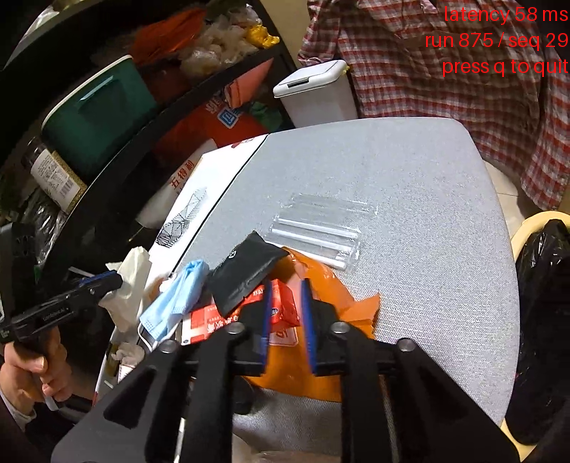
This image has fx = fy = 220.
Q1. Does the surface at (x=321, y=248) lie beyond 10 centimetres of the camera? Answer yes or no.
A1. yes

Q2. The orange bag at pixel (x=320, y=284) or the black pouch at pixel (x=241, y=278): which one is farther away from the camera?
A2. black pouch

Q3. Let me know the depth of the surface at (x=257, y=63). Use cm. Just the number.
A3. 49.1

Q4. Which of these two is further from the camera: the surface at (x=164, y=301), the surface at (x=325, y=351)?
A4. surface at (x=164, y=301)

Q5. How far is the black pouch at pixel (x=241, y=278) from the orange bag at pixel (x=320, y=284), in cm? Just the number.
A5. 6.3

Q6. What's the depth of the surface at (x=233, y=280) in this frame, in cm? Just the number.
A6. 17.3

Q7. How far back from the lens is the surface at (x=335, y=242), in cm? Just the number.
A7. 19.1

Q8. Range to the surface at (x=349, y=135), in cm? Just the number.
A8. 28.5

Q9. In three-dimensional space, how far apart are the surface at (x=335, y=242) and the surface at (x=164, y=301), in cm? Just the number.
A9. 17.1

